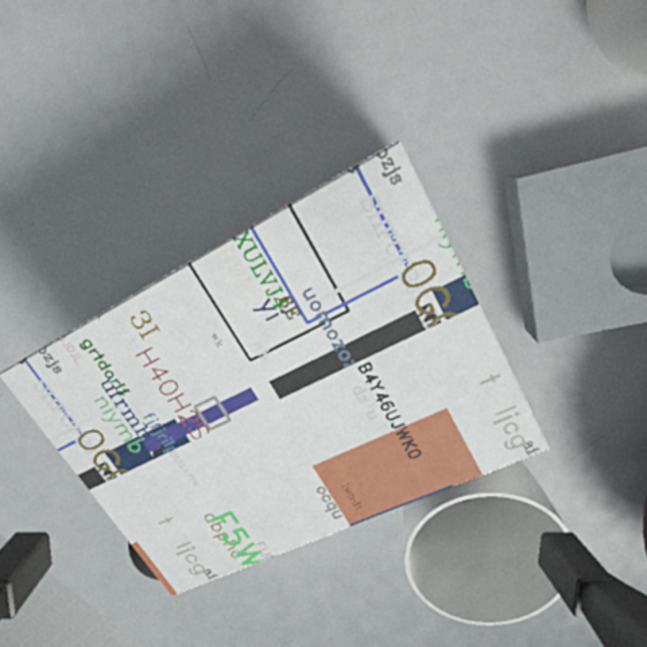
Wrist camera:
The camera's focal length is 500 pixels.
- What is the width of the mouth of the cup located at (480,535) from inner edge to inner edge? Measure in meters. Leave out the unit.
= 0.061
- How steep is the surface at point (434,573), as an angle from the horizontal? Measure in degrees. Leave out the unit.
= 87
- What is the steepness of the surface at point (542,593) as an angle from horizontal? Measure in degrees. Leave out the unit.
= 89
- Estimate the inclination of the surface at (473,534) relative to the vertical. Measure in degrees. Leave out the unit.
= 8
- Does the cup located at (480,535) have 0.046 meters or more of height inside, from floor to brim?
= Yes
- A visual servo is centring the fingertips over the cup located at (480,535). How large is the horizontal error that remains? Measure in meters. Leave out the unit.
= 0.095
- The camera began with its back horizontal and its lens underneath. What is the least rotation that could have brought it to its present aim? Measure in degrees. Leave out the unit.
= 19
